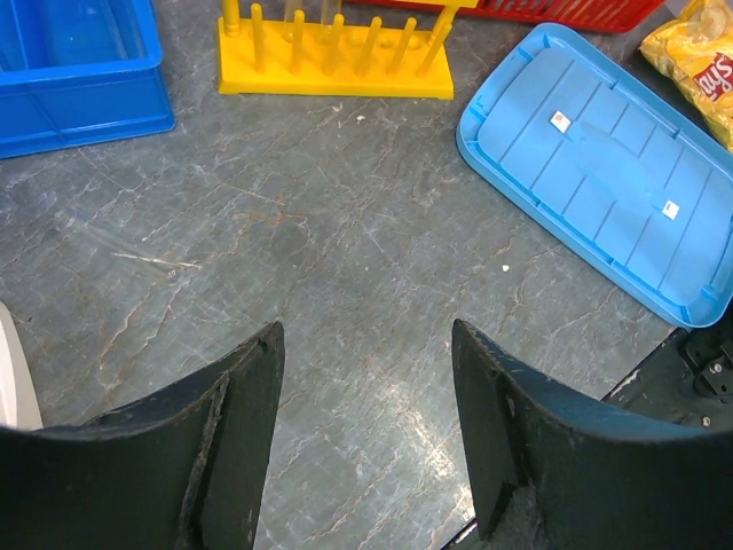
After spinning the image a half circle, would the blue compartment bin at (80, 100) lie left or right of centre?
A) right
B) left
A
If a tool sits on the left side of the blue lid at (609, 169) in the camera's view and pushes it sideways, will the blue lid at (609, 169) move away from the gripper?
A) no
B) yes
B
